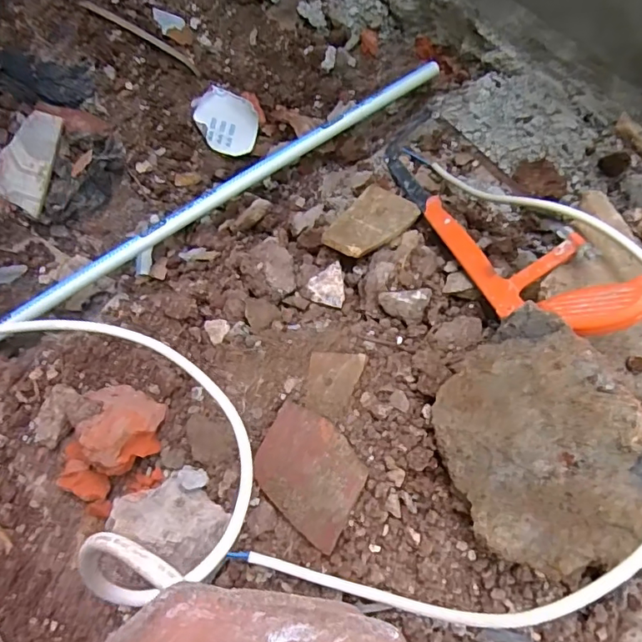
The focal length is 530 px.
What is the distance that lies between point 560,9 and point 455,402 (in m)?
0.54

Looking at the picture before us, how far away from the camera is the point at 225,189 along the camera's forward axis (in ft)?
2.45

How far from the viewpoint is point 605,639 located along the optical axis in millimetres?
429

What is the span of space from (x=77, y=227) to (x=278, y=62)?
16.18 inches

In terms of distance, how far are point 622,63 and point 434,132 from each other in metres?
0.24

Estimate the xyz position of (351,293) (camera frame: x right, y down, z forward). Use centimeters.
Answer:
(3.4, -3.0, 58.5)

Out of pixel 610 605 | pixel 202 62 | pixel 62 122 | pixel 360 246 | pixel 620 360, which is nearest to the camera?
pixel 610 605

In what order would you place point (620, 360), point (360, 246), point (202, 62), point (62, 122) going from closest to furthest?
point (620, 360), point (360, 246), point (62, 122), point (202, 62)

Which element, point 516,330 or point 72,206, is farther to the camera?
point 72,206

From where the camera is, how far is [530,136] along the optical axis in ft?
2.46

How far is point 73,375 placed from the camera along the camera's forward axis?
56.7cm

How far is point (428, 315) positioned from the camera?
54.3 cm

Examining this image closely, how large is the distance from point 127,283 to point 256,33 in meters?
0.45

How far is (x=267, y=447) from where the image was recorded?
1.585ft

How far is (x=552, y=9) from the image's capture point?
674 mm

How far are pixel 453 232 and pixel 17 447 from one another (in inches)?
20.65

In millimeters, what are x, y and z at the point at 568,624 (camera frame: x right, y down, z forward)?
(205, 252, 437)

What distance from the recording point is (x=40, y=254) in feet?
2.42

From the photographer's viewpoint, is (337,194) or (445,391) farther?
(337,194)

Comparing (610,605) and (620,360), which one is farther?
(620,360)

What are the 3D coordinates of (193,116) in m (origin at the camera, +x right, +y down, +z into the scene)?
(-0.193, -0.309, 0.796)

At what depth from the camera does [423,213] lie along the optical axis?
0.63 meters

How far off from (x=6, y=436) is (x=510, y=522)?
0.51m
